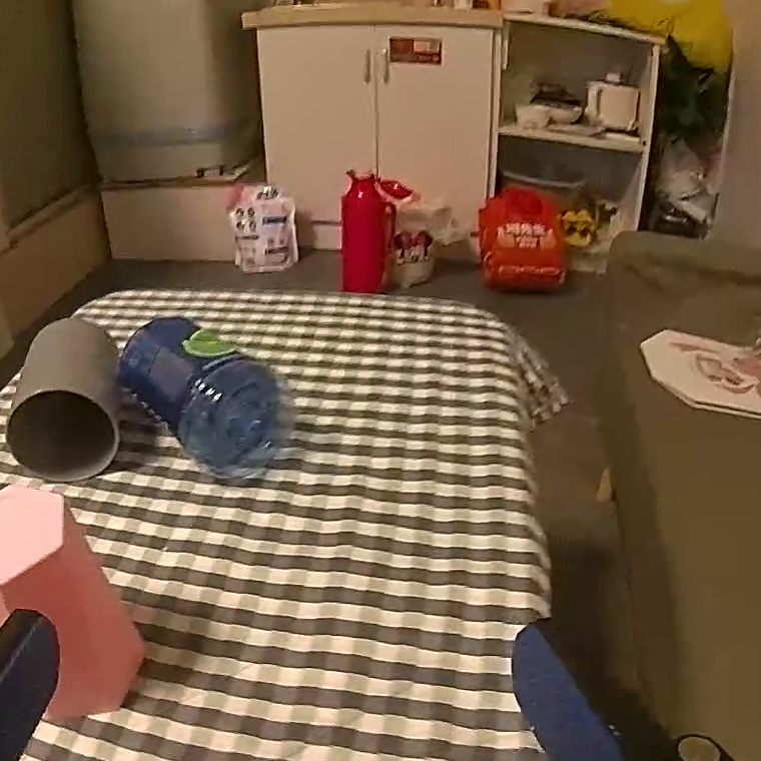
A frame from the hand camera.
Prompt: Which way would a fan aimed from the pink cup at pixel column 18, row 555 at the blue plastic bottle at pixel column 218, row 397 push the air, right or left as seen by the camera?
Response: Right.

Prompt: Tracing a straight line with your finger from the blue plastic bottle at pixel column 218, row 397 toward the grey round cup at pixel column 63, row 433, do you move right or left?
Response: Left.

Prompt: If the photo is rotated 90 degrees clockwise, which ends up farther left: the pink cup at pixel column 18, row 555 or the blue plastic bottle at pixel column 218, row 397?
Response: The pink cup.

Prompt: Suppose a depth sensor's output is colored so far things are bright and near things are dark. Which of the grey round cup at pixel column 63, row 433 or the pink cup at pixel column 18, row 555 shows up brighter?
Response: The grey round cup.

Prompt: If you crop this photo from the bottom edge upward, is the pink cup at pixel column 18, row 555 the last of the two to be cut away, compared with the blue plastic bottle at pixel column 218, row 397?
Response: No.

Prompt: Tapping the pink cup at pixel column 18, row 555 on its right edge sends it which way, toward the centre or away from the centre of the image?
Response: Away from the centre.

